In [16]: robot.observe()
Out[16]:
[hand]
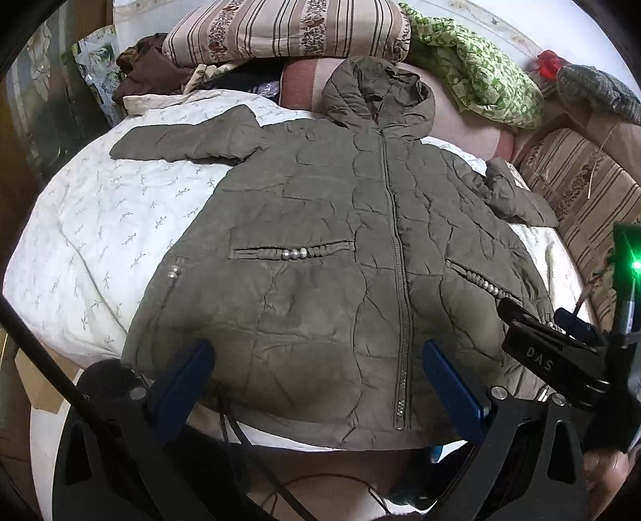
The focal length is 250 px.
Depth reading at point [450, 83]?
49.6 cm
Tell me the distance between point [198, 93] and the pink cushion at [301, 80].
31.6 cm
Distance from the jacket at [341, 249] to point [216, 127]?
36.0 cm
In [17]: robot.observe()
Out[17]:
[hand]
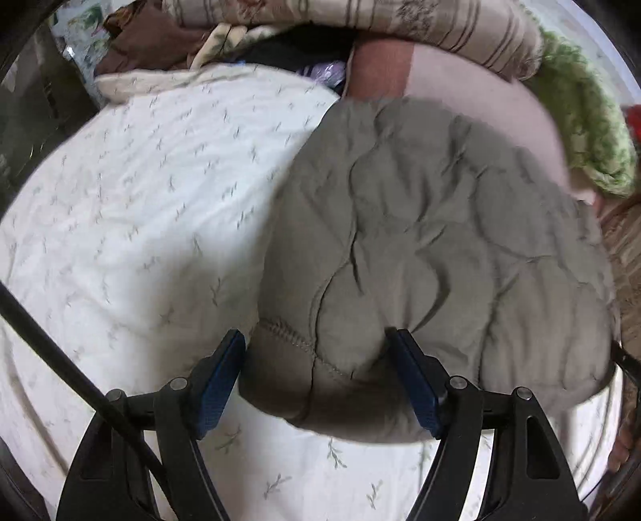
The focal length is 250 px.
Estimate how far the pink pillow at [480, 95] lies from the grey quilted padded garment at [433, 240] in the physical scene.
40.7 cm
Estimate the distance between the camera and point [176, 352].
15.2 cm
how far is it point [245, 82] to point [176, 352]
41.8 cm
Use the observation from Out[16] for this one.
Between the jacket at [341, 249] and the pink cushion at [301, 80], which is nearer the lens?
the jacket
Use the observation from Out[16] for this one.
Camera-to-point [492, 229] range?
32.2 cm
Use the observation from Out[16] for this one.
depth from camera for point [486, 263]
26.6 cm
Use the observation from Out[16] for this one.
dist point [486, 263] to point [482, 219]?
11.3 cm
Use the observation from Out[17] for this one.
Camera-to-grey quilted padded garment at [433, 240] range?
12.6 cm
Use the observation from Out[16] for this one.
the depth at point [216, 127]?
39.2 cm
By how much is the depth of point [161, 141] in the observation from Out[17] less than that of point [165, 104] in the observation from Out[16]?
24.1 cm
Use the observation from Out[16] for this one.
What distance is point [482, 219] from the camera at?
33.3 cm
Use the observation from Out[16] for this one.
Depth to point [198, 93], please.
54.4 cm
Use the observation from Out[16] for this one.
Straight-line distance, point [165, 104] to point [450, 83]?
84.2 cm
